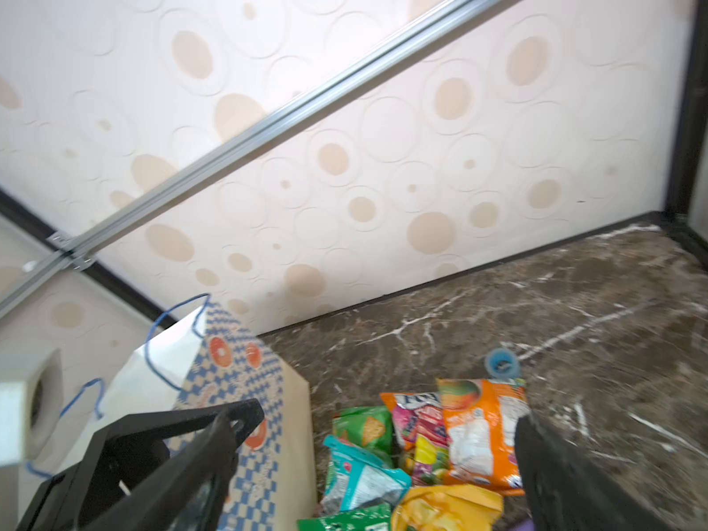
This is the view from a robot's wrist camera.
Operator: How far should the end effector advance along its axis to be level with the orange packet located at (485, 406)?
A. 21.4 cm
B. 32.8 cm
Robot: A
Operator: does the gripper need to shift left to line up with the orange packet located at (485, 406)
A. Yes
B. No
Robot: B
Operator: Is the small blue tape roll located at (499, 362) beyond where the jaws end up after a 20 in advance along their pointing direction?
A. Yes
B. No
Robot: B
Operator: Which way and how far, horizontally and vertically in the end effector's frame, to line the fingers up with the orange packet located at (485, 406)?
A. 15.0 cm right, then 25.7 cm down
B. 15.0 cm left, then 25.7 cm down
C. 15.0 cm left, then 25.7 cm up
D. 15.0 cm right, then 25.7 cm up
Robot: A
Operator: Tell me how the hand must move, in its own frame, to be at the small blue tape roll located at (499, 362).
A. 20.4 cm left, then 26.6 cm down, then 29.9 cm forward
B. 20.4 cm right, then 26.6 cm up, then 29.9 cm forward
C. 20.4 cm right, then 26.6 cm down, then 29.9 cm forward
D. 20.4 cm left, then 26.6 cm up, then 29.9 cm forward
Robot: C
